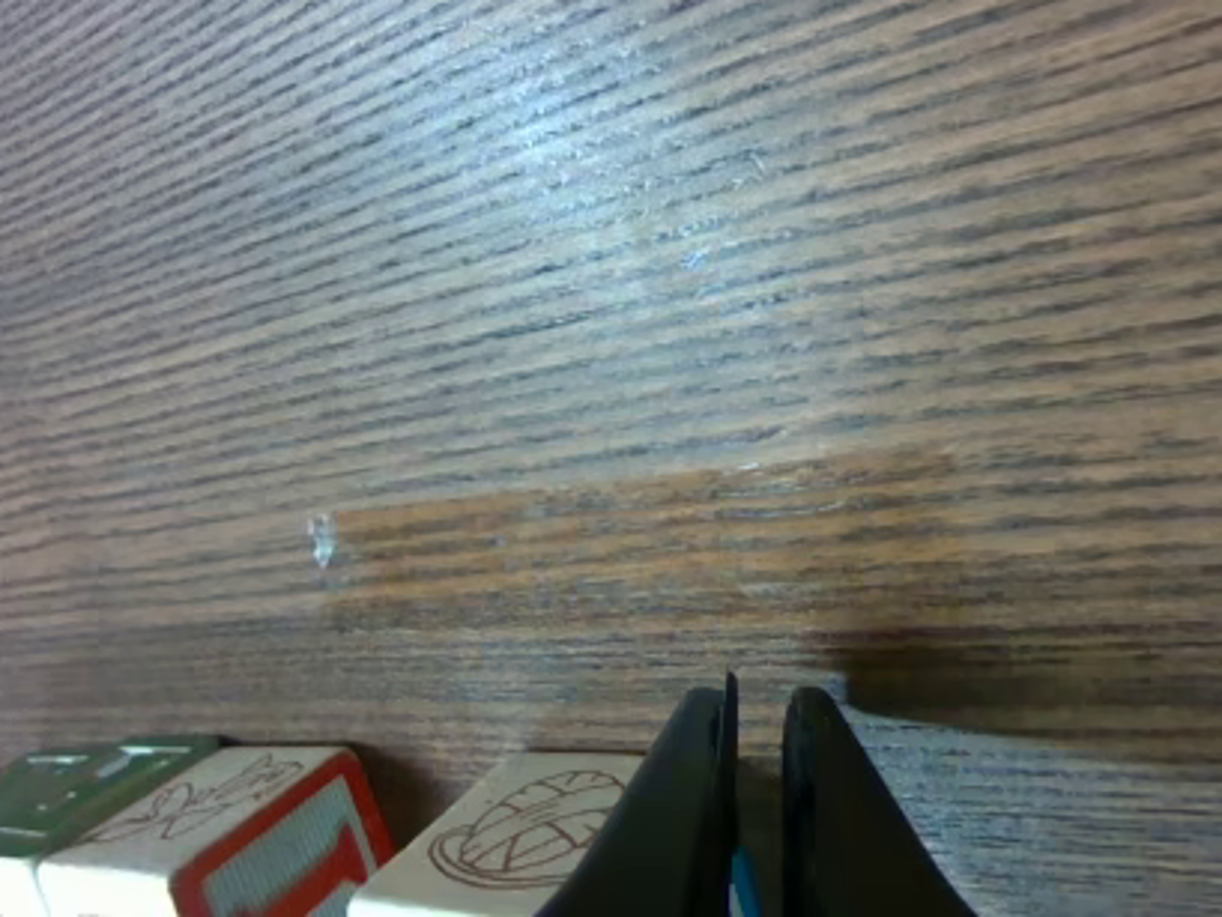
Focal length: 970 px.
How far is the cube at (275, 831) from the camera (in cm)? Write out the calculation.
Physical size ≈ 3.8 cm
Endpoints: (91, 831), (383, 831)
Size in the image = 383 - 91 = 292 px
Depth = focal length * physical size / size in the image = 970 * 3.8 / 292 = 12.6 cm
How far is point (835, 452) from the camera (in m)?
0.095
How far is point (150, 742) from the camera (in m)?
0.158
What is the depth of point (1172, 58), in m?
0.075
